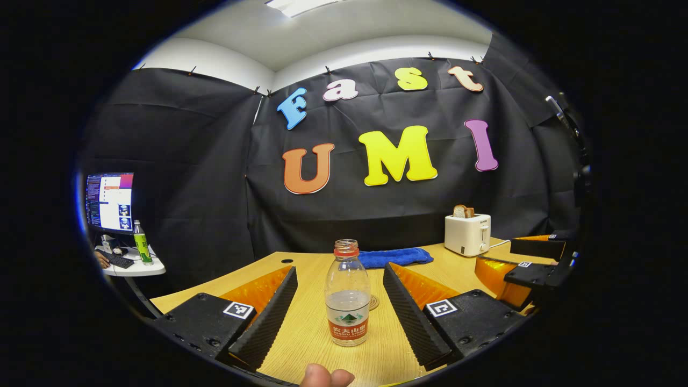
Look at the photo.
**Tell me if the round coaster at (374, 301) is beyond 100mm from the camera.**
yes

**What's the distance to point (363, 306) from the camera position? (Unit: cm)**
14.4

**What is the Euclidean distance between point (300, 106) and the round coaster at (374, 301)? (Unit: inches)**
42.0

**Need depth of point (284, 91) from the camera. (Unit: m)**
0.943

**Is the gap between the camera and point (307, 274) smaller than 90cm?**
yes

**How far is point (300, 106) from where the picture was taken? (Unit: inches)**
33.6

